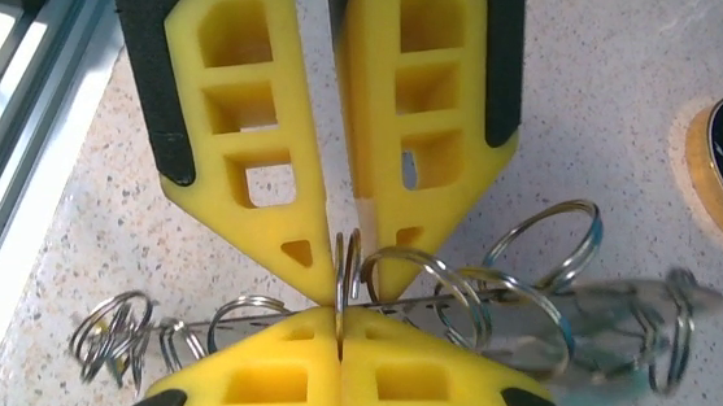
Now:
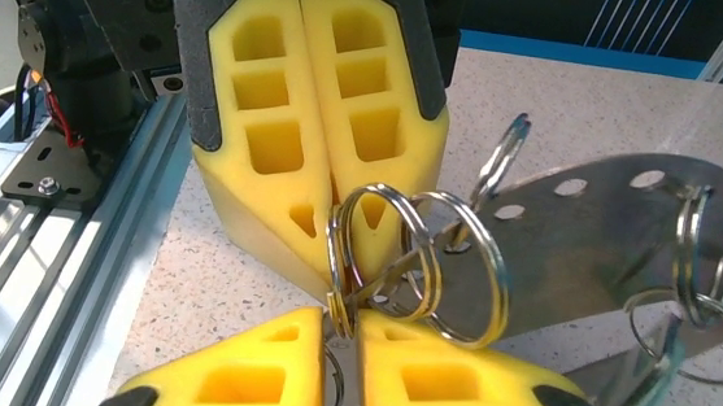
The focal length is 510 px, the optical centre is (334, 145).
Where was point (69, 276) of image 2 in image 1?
[11, 84]
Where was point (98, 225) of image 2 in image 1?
[43, 27]
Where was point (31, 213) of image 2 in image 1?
out of view
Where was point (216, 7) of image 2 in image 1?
moved
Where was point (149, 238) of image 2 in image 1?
[106, 48]
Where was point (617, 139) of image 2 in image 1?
[646, 0]
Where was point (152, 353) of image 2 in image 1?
[103, 182]
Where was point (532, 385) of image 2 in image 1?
on the gripper
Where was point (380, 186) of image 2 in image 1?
moved
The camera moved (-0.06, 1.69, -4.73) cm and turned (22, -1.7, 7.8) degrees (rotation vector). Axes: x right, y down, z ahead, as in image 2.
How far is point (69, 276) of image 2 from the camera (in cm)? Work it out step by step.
Same point in image 1: (11, 84)
Lens distortion: small
Corrected for the turn = (11, 84) rotated by (-22, 1.7, -7.8) degrees = (26, 328)
Shift in y = 328 - 276 = 52 px
Pixels from centre = 328 - 145 = 183 px
Depth = (focal length · move down - pixels from centre · move ahead) / shift = (510 · 1.69 - 183 · (-4.73)) / 52 = (861.9 - (-865.59)) / 52 = 1727.49 / 52 = 33.2 cm
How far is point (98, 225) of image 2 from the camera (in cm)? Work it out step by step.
Same point in image 1: (43, 27)
Lens distortion: small
Corrected for the turn = (43, 27) rotated by (-22, 1.7, -7.8) degrees = (63, 264)
Shift in y = 264 - 225 = 39 px
Pixels from centre = 264 - 145 = 119 px
Depth = (focal length · move down - pixels from centre · move ahead) / shift = (510 · 1.69 - 119 · (-4.73)) / 39 = (861.9 - (-562.87)) / 39 = 1424.77 / 39 = 36.5 cm
